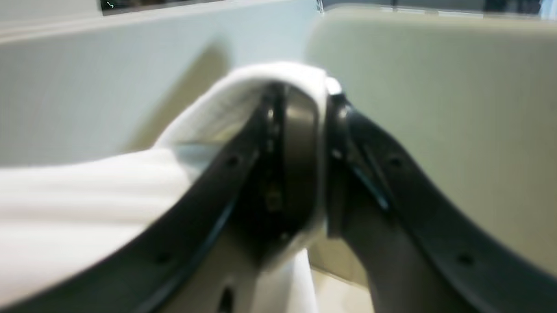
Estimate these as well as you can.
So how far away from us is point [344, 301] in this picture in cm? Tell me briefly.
About 60.7 cm from the camera.
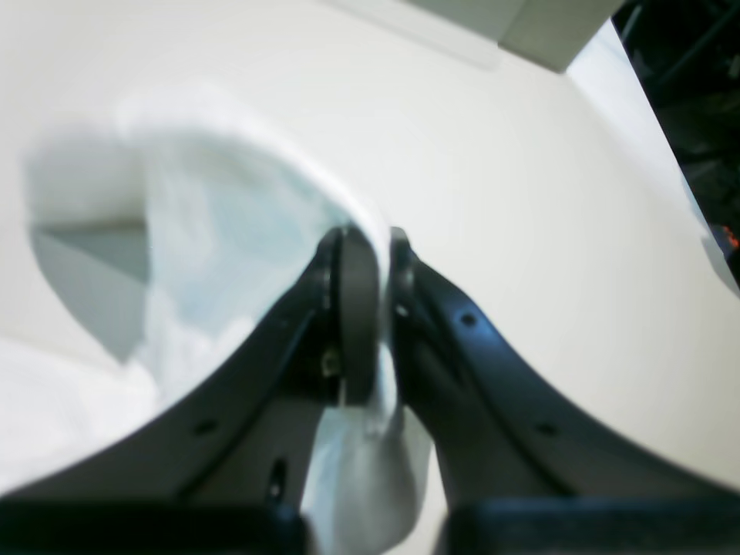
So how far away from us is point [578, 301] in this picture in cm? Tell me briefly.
About 36.3 cm from the camera.
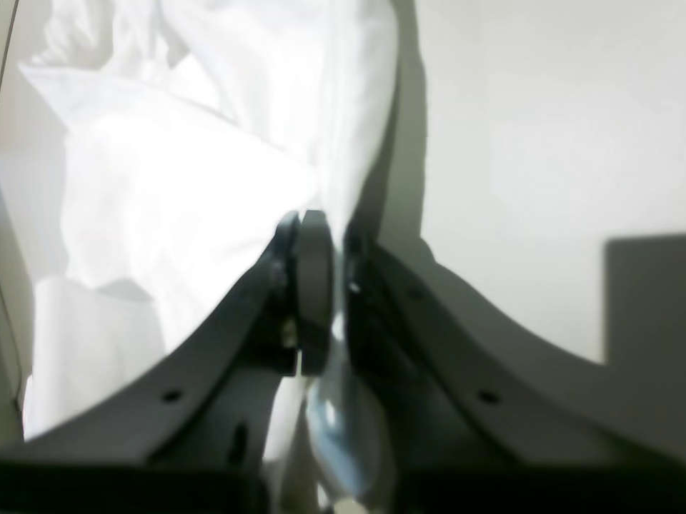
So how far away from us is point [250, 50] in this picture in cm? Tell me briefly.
About 14.0 cm from the camera.
